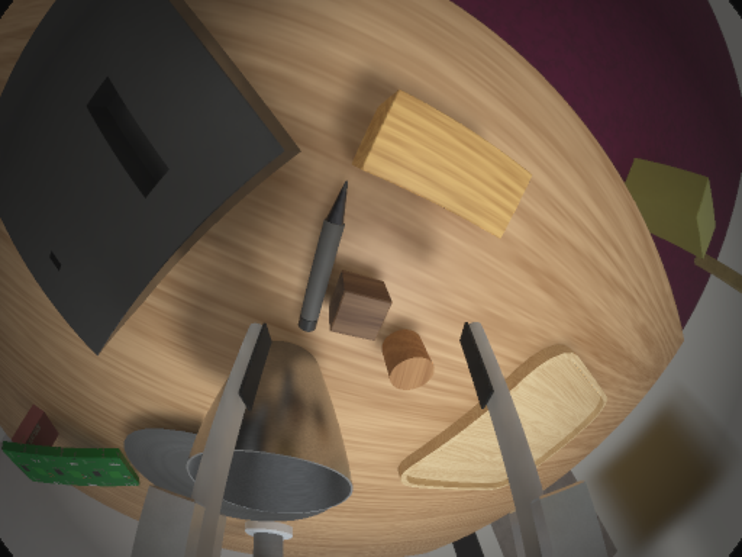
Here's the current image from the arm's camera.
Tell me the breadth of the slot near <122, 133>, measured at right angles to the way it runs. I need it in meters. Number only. 0.015
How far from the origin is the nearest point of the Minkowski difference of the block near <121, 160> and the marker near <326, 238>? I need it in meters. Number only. 0.027
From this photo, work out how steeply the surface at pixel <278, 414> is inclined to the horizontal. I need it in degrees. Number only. 84
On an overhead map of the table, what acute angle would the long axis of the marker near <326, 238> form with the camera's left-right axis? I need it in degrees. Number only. 72
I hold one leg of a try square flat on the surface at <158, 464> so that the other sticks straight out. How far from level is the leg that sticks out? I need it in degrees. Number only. 75
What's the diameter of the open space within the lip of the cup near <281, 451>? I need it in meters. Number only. 0.082
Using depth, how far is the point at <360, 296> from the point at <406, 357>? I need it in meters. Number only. 0.050
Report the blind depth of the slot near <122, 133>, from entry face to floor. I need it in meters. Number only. 0.014
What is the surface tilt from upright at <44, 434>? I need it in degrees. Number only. 0
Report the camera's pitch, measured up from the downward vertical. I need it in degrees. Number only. 27
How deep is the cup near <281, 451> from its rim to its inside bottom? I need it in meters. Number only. 0.086
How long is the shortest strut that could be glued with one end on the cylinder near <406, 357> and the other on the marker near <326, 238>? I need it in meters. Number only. 0.047
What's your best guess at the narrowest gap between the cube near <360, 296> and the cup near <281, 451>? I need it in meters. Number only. 0.030
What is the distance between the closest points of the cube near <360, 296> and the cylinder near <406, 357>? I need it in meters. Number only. 0.022
